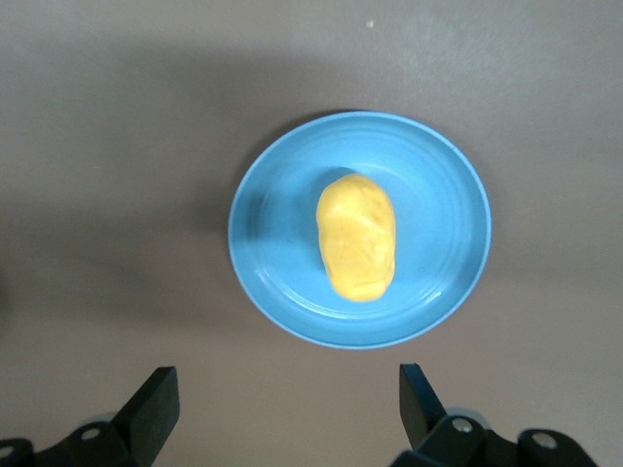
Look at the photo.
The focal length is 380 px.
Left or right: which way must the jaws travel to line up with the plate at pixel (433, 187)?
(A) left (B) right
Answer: B
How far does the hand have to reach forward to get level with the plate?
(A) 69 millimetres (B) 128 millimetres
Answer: B
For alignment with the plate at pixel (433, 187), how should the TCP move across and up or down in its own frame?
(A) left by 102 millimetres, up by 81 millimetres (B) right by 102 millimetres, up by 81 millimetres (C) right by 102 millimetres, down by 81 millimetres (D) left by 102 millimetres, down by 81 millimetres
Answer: B
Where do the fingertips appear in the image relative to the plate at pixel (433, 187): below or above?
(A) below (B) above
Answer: A
